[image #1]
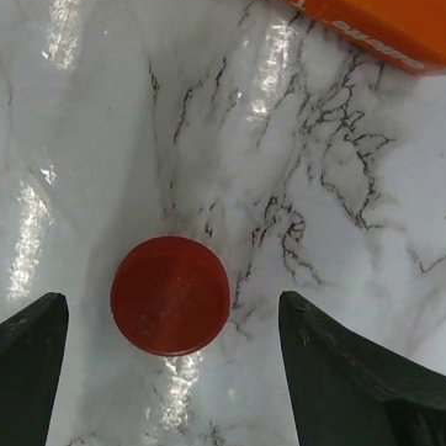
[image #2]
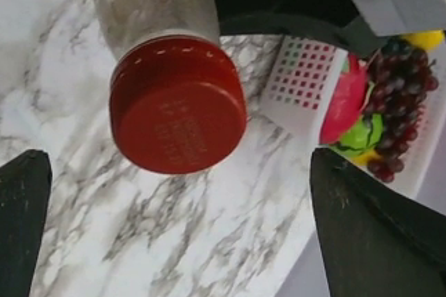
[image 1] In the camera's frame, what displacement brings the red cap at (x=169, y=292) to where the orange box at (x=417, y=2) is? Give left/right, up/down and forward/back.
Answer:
0.064 m to the right, then 0.076 m up, then 0.037 m back.
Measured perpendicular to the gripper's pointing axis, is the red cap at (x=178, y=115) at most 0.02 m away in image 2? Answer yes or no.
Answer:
Yes.
